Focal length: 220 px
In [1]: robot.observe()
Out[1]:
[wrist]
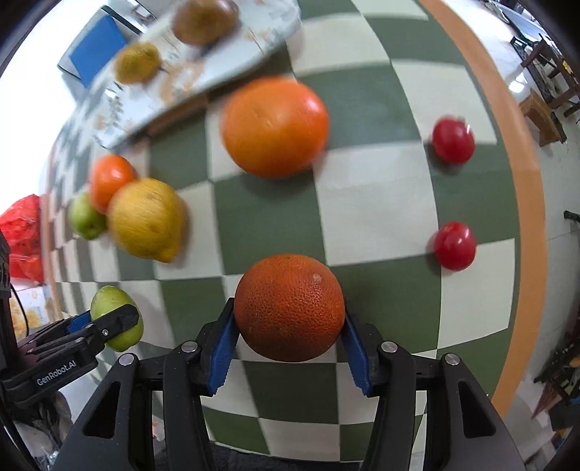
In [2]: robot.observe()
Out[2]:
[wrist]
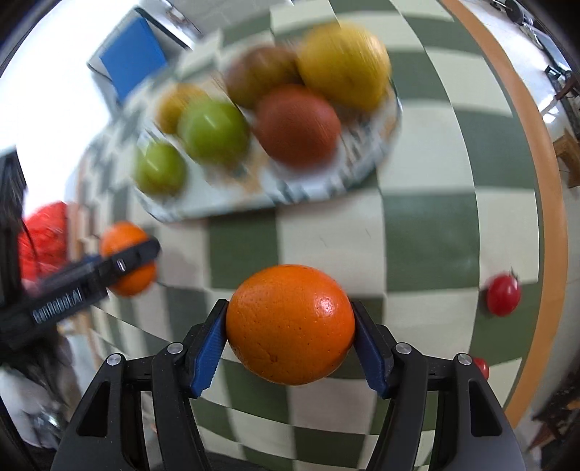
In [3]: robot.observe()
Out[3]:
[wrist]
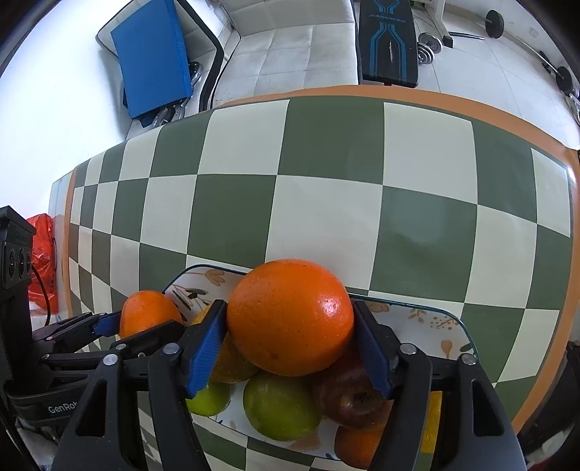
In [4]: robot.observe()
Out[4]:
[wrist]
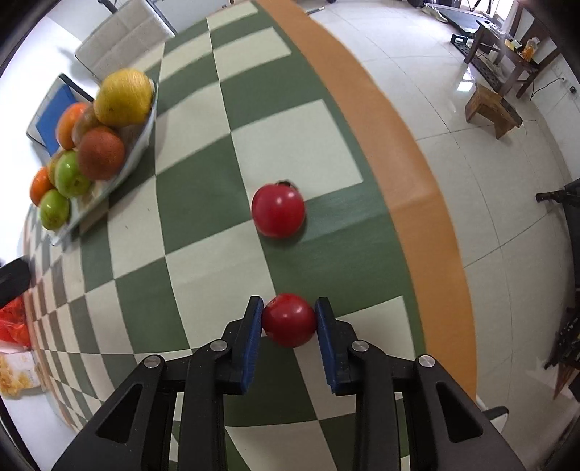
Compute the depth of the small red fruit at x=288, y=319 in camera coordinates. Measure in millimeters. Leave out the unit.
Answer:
109
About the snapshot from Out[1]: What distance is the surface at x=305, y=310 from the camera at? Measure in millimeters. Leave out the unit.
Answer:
83
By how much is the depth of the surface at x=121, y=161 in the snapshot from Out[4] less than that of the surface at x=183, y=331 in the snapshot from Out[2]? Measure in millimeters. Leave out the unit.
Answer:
66
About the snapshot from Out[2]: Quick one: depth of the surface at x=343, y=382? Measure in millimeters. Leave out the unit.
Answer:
157
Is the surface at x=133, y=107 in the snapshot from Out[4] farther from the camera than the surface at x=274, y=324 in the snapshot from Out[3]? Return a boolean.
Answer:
True
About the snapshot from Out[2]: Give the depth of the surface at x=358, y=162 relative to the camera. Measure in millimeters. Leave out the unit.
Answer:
131
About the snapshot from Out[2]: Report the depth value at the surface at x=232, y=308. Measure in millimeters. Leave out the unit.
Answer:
99
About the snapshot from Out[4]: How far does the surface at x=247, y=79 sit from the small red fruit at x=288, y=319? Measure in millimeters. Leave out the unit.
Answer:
201
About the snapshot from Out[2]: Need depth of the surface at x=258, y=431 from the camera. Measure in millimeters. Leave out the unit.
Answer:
190
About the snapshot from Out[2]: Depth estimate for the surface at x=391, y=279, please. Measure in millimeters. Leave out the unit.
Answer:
144
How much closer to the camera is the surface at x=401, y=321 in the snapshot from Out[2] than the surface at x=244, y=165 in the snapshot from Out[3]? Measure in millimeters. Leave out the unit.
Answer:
32
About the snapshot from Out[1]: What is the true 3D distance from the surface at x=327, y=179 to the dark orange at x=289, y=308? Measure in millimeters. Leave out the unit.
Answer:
91
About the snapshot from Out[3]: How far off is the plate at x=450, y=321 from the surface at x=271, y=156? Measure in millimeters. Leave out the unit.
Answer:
175
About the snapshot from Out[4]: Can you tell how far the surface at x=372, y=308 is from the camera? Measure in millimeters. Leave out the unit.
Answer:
127
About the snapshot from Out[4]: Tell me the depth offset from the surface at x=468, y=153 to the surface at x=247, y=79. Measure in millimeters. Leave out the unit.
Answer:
-575
